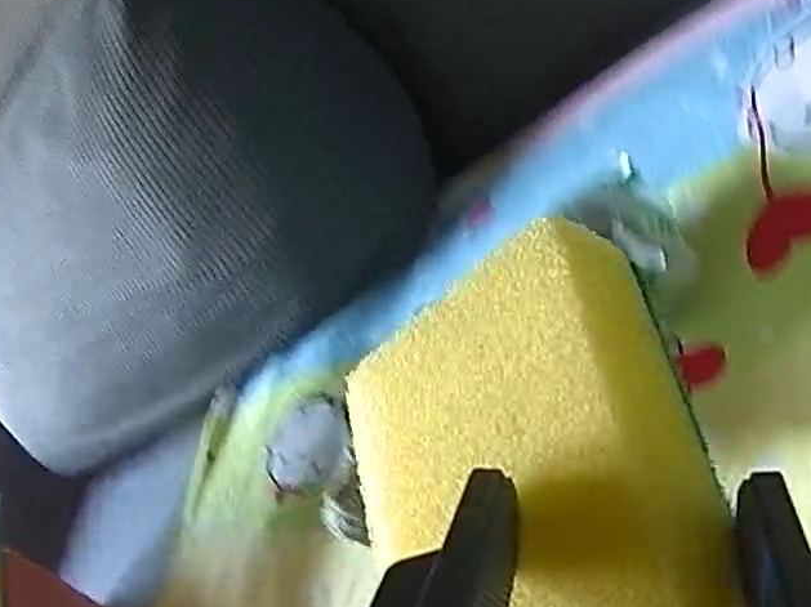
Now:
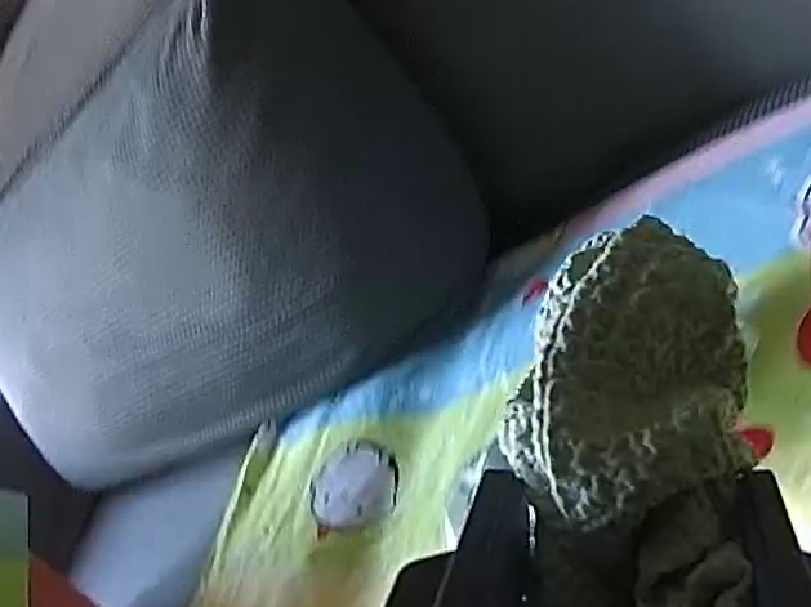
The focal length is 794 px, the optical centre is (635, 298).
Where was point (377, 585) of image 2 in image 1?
[339, 551]
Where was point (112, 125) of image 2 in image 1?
[42, 102]
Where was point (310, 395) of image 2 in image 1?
[261, 351]
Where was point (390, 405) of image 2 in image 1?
[341, 354]
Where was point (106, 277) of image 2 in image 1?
[52, 257]
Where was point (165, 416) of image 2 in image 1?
[127, 391]
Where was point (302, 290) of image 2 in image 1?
[240, 244]
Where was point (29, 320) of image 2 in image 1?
out of view
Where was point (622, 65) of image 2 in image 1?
out of view
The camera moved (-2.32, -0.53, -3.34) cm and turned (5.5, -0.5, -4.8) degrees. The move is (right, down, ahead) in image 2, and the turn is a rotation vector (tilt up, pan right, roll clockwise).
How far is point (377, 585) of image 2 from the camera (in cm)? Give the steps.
In image 1: (339, 551)
Lens distortion: too large to triangulate
Depth by eye ~ 41.0 cm
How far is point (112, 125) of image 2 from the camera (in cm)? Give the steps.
In image 1: (42, 102)
Lens distortion: too large to triangulate
Depth by eye ~ 50.6 cm
